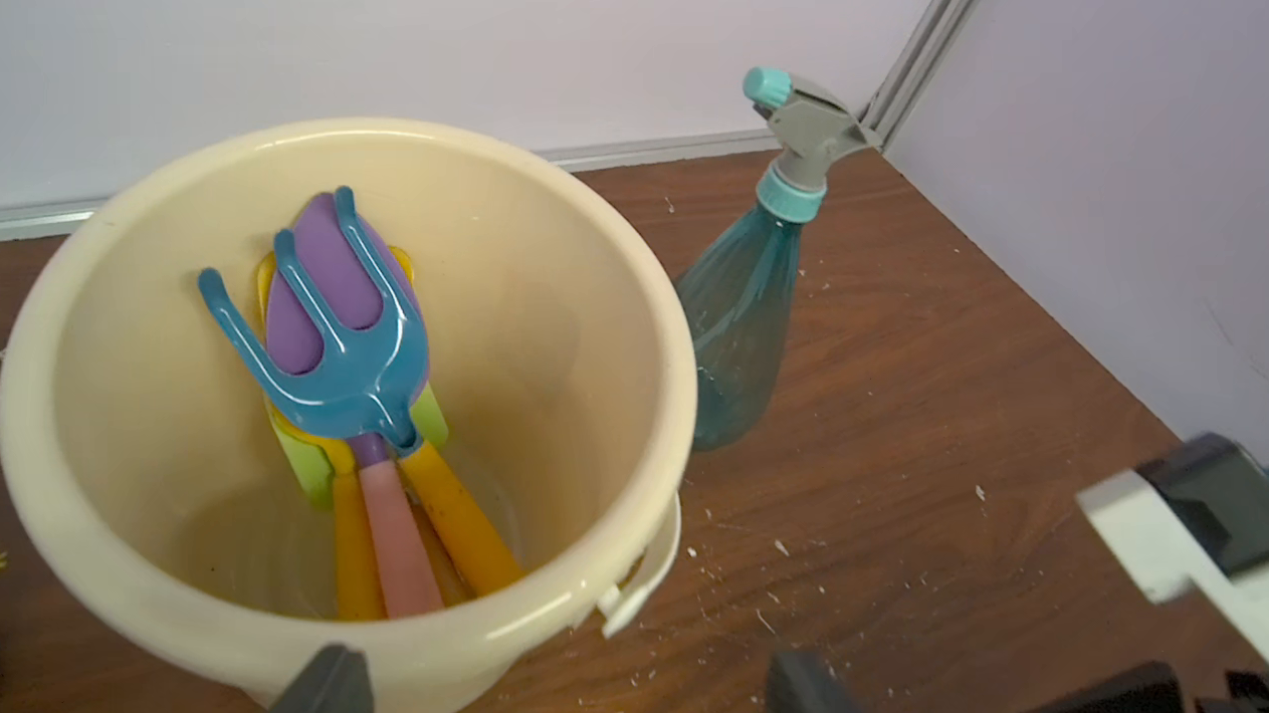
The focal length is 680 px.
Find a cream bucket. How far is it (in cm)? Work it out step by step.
Pixel: (95, 438)
Edges: (15, 322), (670, 501)
Size in the image = √((670 - 15)² + (501 - 322)²) = 679 px
Real size ≈ 19.6 cm
Distance = focal length × real size / size in the image = 680 × 19.6 / 679 = 19.6 cm
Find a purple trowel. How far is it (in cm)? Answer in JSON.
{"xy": [329, 254], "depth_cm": 29.2}
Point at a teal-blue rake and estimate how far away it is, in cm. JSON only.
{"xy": [344, 388], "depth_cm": 28.8}
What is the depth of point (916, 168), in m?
0.77
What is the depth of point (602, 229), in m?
0.28
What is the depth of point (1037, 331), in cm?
58.0
